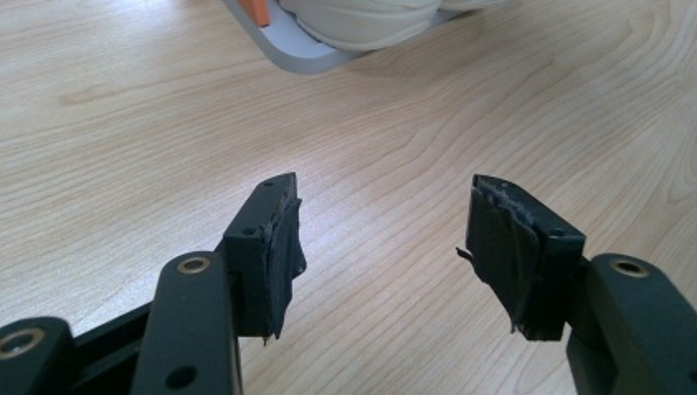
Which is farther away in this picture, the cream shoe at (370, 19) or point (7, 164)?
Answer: The cream shoe at (370, 19)
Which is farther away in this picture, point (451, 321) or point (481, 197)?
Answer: Point (451, 321)
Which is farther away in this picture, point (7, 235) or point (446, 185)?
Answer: Point (446, 185)
